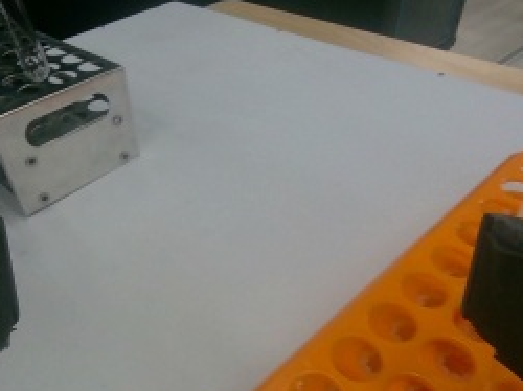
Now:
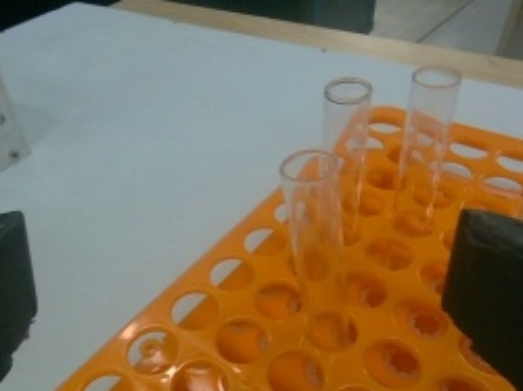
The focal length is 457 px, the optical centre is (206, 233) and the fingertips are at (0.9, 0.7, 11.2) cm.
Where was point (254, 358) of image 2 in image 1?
out of view
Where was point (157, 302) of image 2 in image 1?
[315, 344]
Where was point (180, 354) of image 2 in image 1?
out of view
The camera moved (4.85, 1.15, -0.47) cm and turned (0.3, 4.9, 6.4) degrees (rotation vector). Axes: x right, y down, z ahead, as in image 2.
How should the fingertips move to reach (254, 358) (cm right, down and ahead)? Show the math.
In image 1: out of view, so can't triangulate
Depth by eye ~ 15.7 cm
Right of the camera = (x - centre x) * depth / focal length = (254 - 206) * 15.7 / 457 = 1.6 cm
Down from the camera = (y - centre y) * depth / focal length = (358 - 233) * 15.7 / 457 = 4.3 cm
From the fingertips = (right, down, depth) - fingertips = (1.6, 4.3, 15.7) - (0.9, 0.7, 11.2) = (0.7, 3.6, 4.5) cm
Would the fingertips close on that exact spot? no
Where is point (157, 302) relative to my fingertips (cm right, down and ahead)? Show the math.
In image 1: (315, 344)
Lens distortion: small
Without the rotation = (315, 344) rotated by (-0.3, -4.9, -6.4) degrees = (286, 334)
Parallax in x = 286 - 157 = 129 px
Pixels from centre = 286 - 206 = 80 px
Depth = (focal length * move right - pixels from centre * move ahead) / parallax = (457 * 4.85 - 80 * (-0.47)) / 129 = (2216.45 - (-37.6)) / 129 = 2254.05 / 129 = 17.5 cm
Right of the camera = (x - centre x) * depth / focal length = (157 - 206) * 17.5 / 457 = -1.9 cm
Down from the camera = (y - centre y) * depth / focal length = (302 - 233) * 17.5 / 457 = 2.6 cm
From the fingertips = (right, down, depth) - fingertips = (-1.9, 2.6, 17.5) - (0.9, 0.7, 11.2) = (-2.8, 1.9, 6.3) cm
Would the fingertips close on that exact spot? no
